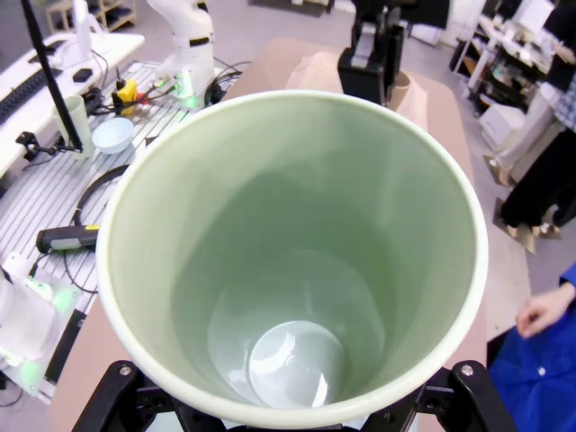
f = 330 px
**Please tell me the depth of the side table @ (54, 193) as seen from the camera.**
66 centimeters.

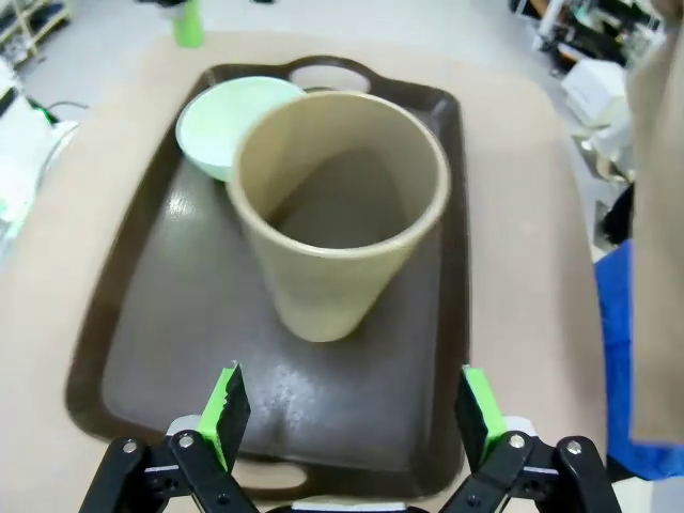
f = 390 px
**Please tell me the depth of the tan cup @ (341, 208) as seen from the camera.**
24 centimeters.

